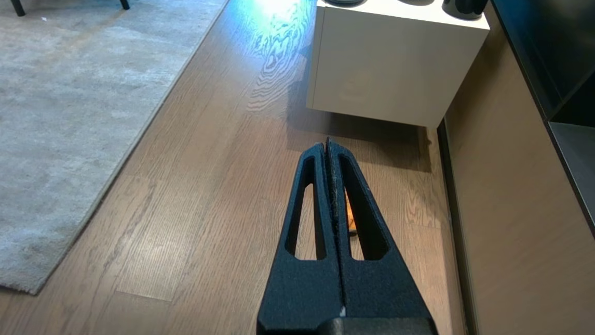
Find the depth of point (227, 28).
A: 2155 mm
B: 1404 mm
B

Check whether the distance from the camera to point (487, 135) is below 600 mm.
A: No
B: Yes
A

Give the 3D distance separating point (557, 26) and point (227, 28).
A: 1168 mm
B: 2568 mm
A

So how far away from us is point (52, 181) in this picture?
A: 181 mm
B: 396 mm
C: 865 mm
D: 83 mm
C

Tell me: point (579, 48) or point (451, 311), which is nearer the camera?
A: point (451, 311)
B: point (579, 48)
B

Who's closer to the camera, point (491, 208) or point (557, 26)?
A: point (557, 26)
B: point (491, 208)
A

